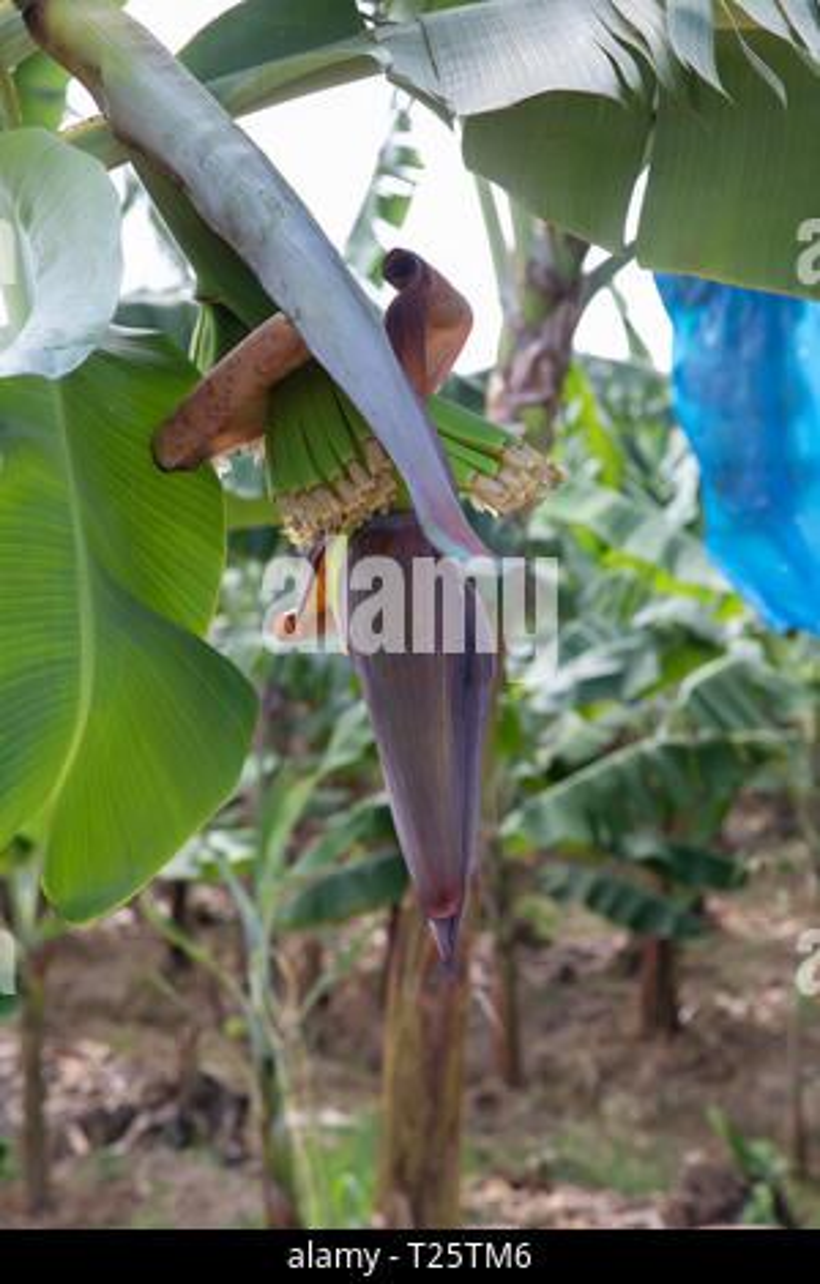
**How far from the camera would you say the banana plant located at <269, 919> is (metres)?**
roughly 3.66 meters

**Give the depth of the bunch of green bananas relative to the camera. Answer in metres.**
roughly 1.65 meters

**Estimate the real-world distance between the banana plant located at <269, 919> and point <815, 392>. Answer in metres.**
roughly 1.73 meters

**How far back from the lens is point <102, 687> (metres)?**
roughly 1.82 meters

